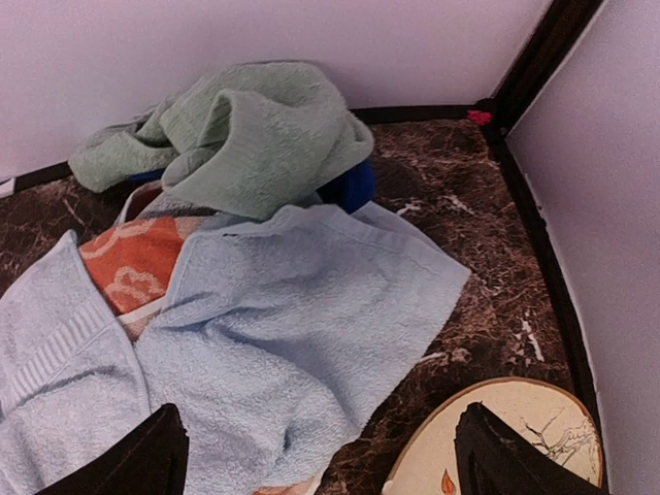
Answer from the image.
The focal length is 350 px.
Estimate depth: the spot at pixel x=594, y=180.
Its depth is about 0.278 m.

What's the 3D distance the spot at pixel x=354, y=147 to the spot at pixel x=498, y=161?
Roughly 0.209 m.

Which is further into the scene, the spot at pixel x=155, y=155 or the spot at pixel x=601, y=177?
It's the spot at pixel x=601, y=177.

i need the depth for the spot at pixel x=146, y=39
It's about 0.212 m away.

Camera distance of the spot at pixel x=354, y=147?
Maybe 0.206 m.

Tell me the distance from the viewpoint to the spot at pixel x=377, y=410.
0.225 m from the camera.

